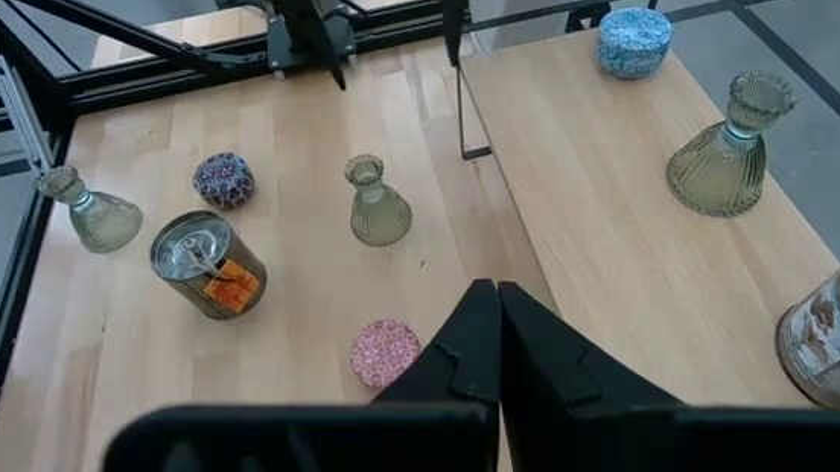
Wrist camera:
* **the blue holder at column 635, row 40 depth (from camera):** 42 cm
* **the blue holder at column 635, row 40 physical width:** 6 cm
